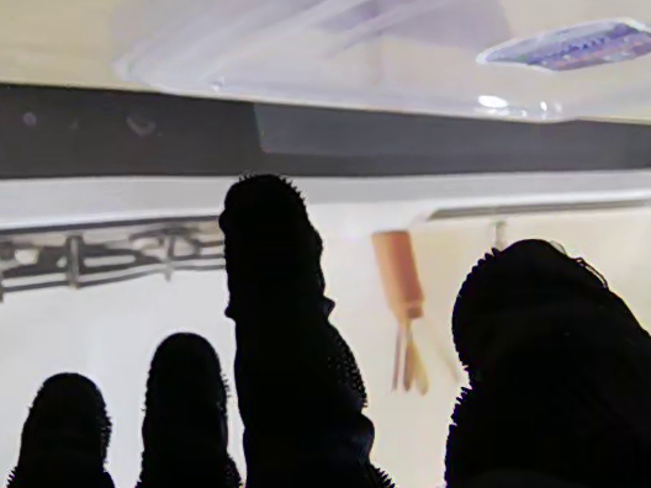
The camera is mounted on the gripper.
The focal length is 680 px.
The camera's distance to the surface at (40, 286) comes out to 0.42 m.
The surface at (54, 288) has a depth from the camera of 0.42 m.
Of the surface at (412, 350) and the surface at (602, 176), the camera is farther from the surface at (602, 176).
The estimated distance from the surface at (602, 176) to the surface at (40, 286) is 0.66 m.
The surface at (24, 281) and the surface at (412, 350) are 0.38 m apart.
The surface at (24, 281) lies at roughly 0.41 m from the camera.
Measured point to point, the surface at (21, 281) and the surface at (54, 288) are 0.02 m apart.
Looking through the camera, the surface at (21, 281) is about 0.41 m away.
